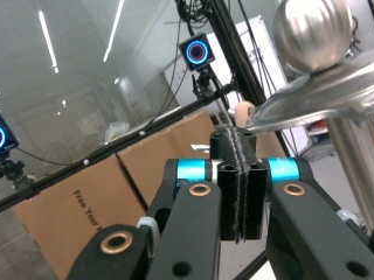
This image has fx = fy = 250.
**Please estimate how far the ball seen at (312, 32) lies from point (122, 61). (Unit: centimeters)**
293.0 centimeters.

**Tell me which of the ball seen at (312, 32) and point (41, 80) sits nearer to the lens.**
The ball seen at (312, 32).

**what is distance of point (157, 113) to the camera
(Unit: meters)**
2.944 meters.

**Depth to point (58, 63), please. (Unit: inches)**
101.3 inches.

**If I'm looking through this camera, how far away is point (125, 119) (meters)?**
2.806 meters.

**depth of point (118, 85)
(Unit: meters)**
2.792 meters.

